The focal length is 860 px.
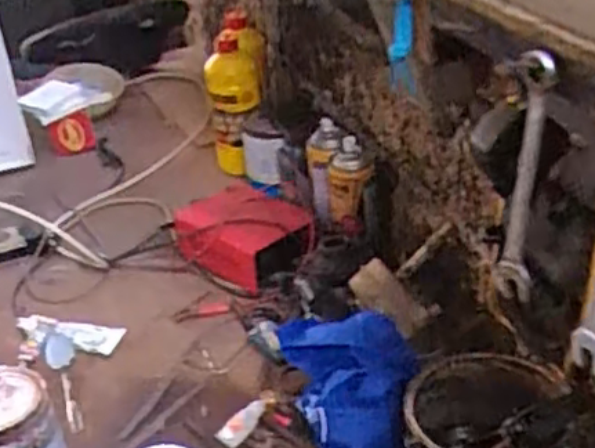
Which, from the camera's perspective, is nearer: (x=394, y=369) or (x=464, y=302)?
(x=394, y=369)

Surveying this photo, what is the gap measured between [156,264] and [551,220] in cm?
65.3

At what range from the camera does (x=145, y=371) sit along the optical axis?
1115mm

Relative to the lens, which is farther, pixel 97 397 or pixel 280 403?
pixel 97 397

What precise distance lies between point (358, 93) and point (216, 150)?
12.94 inches

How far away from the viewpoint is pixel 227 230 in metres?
1.210

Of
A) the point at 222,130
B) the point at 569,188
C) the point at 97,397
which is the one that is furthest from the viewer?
the point at 222,130

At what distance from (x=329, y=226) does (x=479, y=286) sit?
0.258 m

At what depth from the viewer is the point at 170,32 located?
1.574 metres

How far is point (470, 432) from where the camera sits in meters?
0.861

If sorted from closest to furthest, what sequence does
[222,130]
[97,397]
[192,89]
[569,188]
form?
[569,188] < [97,397] < [222,130] < [192,89]

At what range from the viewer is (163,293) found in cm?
123.0

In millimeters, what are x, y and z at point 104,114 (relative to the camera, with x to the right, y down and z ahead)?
(-391, -222, 1751)

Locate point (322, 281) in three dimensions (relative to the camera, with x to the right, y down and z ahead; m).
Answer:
(0.032, 0.074, 1.103)

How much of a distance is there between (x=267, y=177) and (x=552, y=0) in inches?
39.55

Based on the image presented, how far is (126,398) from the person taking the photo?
1.070 metres

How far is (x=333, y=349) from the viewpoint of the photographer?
3.000ft

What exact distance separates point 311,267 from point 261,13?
0.475 metres

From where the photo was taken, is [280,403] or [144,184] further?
[144,184]

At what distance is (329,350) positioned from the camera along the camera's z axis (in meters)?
0.917

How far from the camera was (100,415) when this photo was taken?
1.056 m

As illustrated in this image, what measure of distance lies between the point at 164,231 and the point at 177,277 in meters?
0.070

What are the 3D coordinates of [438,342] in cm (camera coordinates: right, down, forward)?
(16.8, 14.1, 102.4)
